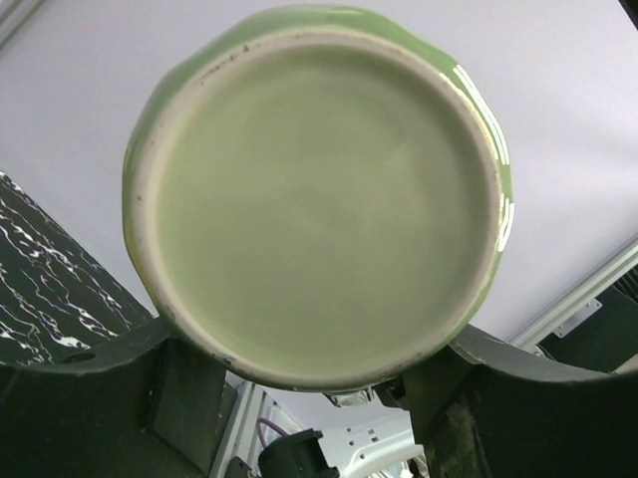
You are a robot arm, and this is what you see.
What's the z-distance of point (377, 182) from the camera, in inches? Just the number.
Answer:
3.0
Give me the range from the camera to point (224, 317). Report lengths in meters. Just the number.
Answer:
0.080
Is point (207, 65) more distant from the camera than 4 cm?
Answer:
yes
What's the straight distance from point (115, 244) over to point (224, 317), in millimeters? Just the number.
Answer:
707
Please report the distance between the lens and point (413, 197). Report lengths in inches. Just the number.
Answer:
3.1
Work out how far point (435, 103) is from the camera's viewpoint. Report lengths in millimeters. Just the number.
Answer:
73
